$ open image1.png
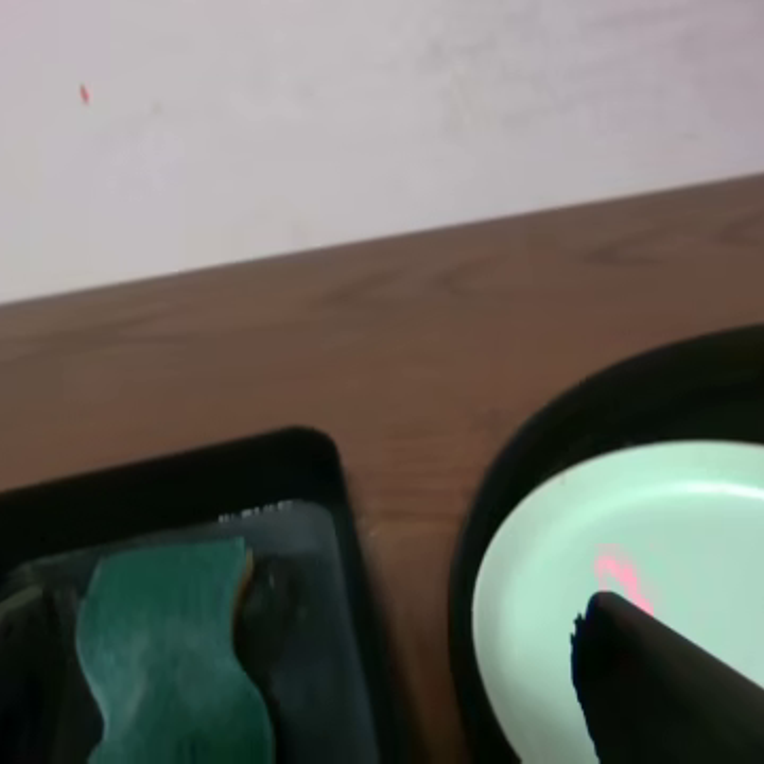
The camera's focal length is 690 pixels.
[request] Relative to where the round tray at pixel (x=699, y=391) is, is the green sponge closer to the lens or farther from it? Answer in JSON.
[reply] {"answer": "closer"}
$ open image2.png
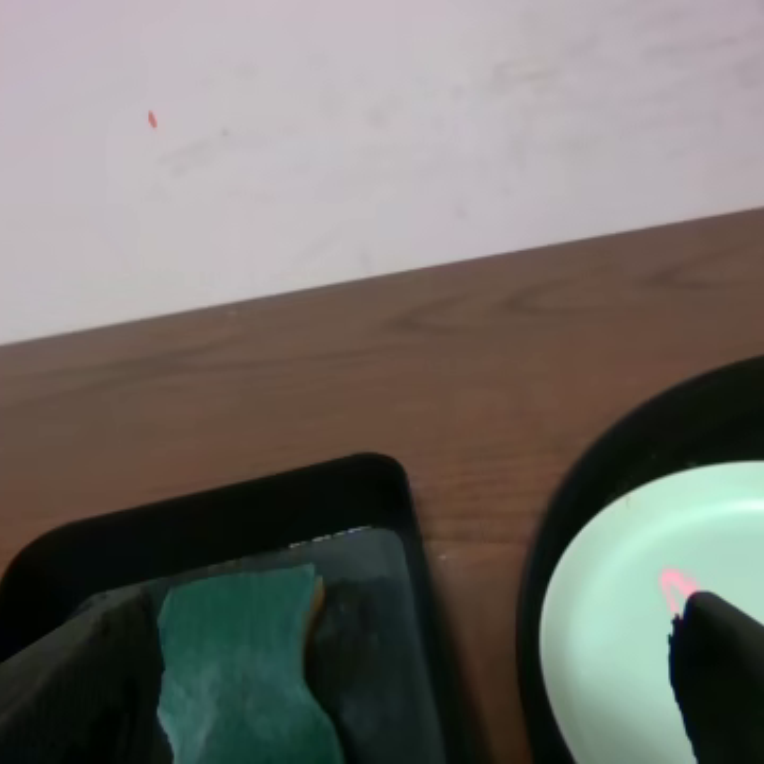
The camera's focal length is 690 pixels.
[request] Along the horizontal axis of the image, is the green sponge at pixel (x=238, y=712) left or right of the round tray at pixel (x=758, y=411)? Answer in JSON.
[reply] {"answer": "left"}
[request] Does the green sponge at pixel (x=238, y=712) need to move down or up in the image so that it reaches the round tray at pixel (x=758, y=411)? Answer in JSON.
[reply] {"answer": "up"}
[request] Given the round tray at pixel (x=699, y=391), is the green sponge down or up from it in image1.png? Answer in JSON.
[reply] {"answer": "down"}
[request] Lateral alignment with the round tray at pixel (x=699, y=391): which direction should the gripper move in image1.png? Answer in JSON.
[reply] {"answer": "right"}
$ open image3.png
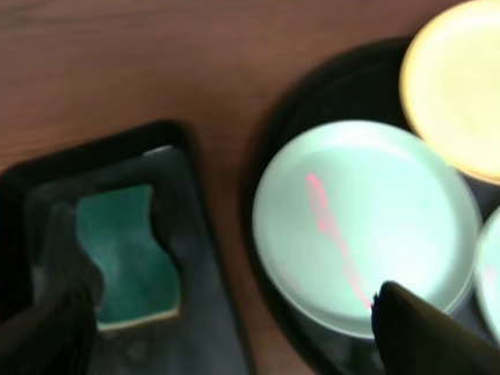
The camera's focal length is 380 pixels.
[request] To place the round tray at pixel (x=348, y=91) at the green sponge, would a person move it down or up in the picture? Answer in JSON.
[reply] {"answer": "down"}
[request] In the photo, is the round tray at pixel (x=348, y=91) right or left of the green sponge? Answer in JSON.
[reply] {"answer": "right"}
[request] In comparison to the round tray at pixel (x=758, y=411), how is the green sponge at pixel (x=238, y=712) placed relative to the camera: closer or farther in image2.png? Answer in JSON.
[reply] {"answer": "closer"}
